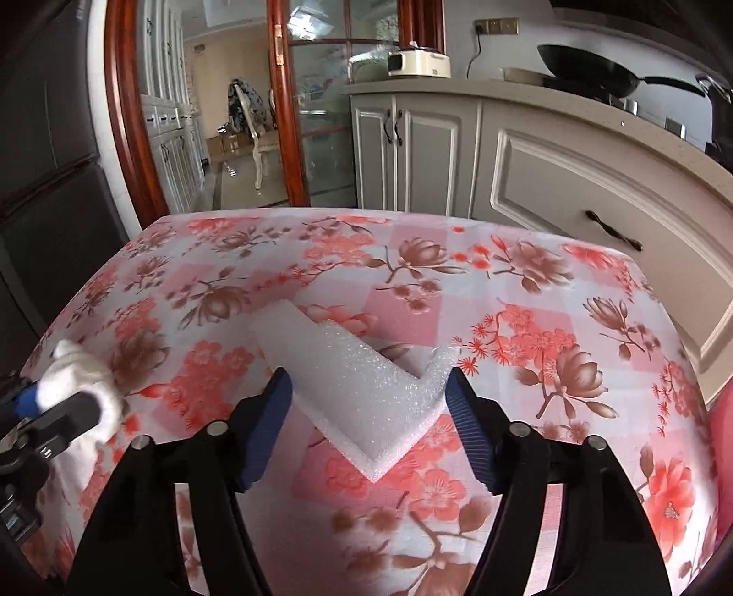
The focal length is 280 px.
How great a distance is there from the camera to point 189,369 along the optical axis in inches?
6.78

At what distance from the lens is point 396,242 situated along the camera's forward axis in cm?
28.1

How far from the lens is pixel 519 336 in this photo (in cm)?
18.3

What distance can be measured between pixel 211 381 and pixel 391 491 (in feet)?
0.437

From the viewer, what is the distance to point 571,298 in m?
0.209

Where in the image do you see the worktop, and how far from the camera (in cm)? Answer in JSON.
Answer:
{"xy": [527, 294], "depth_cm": 21.7}

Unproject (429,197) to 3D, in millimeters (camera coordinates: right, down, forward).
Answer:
(193, -335, 843)

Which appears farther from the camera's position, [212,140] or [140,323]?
[212,140]

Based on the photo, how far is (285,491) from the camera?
0.378ft

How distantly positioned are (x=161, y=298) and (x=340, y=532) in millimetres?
270

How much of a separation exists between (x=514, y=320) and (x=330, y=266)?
0.541 ft

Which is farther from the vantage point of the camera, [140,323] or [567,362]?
[140,323]

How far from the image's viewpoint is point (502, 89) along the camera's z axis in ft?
1.316

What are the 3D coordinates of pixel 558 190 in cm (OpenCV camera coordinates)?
(36.9, -21.8, 42.7)

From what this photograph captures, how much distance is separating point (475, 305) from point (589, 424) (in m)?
0.126

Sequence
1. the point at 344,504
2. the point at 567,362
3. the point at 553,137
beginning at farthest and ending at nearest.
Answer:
the point at 553,137, the point at 567,362, the point at 344,504

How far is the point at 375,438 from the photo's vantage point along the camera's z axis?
0.328 feet

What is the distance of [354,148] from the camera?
1.164 m
